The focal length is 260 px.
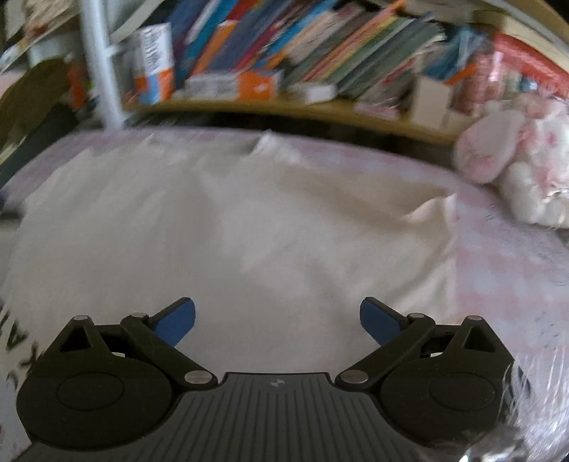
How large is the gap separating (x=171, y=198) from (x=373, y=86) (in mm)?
339

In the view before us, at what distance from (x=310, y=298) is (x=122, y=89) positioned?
525mm

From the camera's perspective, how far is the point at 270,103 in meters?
0.37

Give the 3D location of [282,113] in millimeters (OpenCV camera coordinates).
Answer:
(10, -184, 369)

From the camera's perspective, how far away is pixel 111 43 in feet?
1.08

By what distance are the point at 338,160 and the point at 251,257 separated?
0.18 m

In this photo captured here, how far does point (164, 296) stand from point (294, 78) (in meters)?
0.38

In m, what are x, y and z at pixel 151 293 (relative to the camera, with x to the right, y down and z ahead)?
(-0.095, 0.044, 0.186)

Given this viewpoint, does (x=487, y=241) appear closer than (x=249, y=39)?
Yes

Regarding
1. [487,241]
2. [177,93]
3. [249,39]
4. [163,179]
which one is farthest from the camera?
[177,93]

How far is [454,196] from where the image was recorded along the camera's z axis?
0.28 meters

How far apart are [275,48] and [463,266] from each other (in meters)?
0.40

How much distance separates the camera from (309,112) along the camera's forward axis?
355 mm

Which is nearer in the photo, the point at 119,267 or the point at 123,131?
the point at 119,267

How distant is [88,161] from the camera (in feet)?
1.13

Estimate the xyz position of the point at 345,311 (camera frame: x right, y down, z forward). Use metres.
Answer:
(0.047, 0.051, 0.171)

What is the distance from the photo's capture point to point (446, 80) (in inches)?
10.70

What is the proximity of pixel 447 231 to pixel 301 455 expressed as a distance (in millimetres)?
268

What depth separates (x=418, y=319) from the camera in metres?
0.08

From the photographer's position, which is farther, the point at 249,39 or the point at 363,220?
the point at 249,39

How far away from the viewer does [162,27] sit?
1.041ft

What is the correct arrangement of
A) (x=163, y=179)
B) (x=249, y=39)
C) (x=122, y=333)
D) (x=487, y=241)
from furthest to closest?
(x=249, y=39) → (x=163, y=179) → (x=487, y=241) → (x=122, y=333)

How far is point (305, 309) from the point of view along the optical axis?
0.18 metres
